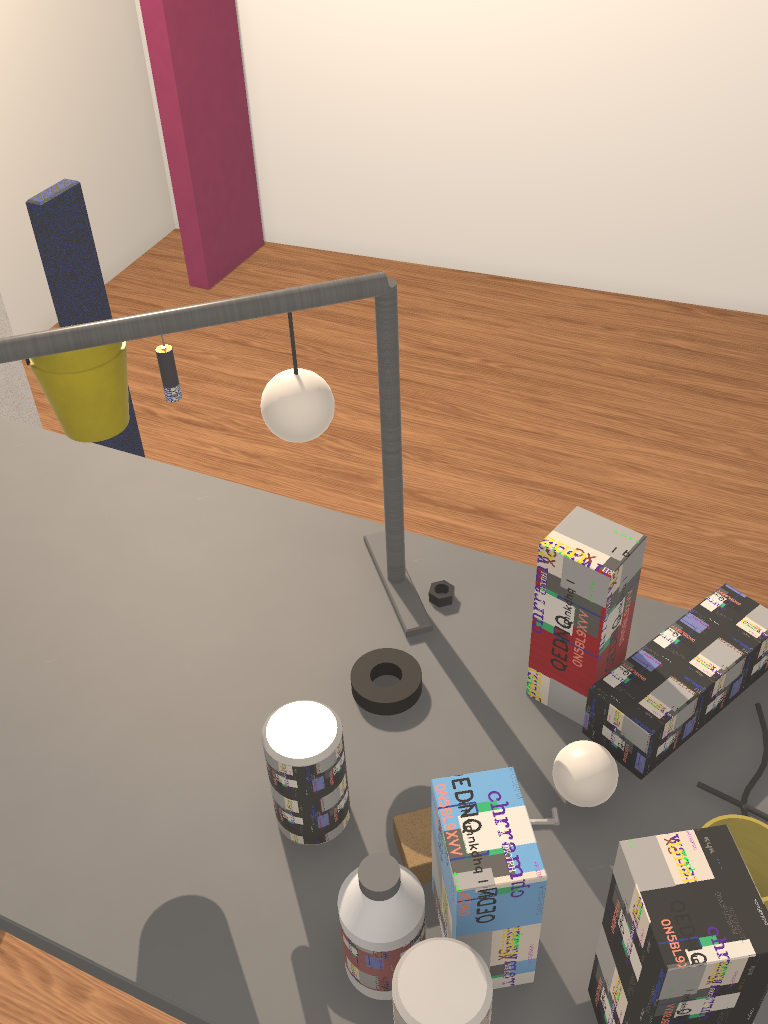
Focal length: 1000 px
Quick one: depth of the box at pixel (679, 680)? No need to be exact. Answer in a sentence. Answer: The z-distance from the camera to the box at pixel (679, 680) is 0.91 m.
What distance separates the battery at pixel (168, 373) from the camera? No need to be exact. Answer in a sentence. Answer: Relative to the camera, the battery at pixel (168, 373) sits at a depth of 0.85 m.
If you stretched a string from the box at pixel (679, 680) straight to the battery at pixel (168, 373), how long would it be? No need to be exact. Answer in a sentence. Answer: In the real scene, the box at pixel (679, 680) and the battery at pixel (168, 373) are separated by 0.53 m, point to point.
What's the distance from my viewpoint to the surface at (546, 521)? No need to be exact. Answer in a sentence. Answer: In this image, the depth of the surface at (546, 521) is roughly 2.53 m.
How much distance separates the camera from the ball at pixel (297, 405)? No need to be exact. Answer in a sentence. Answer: As far as I can tell, the ball at pixel (297, 405) is 0.89 m from the camera.
